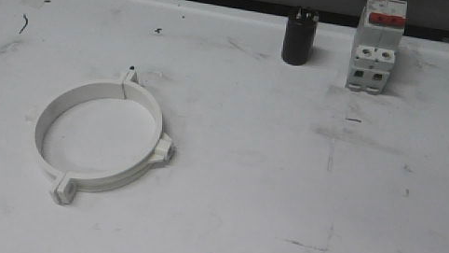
need width of the dark cylinder
1.1 in.
Depth reading at the dark cylinder?
[1] 7.6 in [2] 11.6 in [3] 17.6 in
[3] 17.6 in
Estimate how far from the lens the white red-topped circuit breaker is.
[1] 8.2 in [2] 16.3 in
[2] 16.3 in
What would a ruler say the dark cylinder is, lengthwise?
[1] 1.1 in [2] 2.2 in
[2] 2.2 in
